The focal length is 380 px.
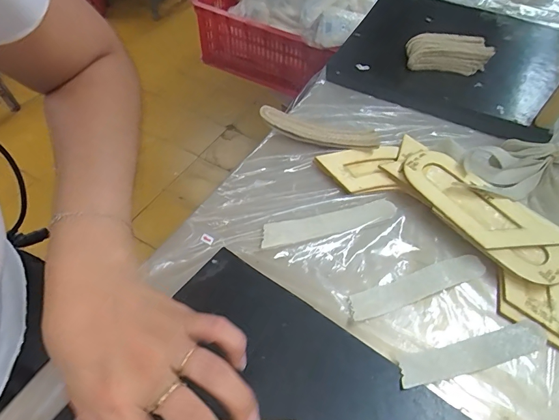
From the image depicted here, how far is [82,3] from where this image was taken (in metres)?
0.295

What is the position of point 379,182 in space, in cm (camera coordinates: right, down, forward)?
(11.0, -3.0, 42.0)

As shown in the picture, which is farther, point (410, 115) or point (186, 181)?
point (186, 181)

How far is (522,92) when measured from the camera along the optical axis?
50.5cm

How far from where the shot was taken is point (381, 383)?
0.921 feet

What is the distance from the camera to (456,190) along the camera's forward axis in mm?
399

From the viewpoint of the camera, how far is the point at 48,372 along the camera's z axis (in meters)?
0.292

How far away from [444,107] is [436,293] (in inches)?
10.60

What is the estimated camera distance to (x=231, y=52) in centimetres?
111.5

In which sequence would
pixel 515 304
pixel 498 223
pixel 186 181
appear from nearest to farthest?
pixel 515 304, pixel 498 223, pixel 186 181

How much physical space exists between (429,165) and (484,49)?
227mm

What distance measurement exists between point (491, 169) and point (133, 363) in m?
0.392

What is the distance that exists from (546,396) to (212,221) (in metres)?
0.317

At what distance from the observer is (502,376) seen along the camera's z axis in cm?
30.4

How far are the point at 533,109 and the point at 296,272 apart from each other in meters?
0.381

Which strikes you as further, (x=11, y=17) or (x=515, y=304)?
(x=515, y=304)

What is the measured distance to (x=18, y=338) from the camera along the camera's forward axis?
11.57 inches

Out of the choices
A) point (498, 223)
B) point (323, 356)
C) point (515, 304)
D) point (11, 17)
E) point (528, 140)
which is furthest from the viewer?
point (528, 140)

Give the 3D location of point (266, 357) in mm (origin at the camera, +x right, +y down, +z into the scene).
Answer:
(-10, 111, 288)

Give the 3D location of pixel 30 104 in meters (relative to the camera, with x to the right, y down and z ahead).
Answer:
(-0.444, -0.188, 0.681)

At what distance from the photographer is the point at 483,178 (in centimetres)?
41.0

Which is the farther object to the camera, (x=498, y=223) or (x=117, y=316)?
(x=498, y=223)

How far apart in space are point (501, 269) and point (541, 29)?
20.36 inches
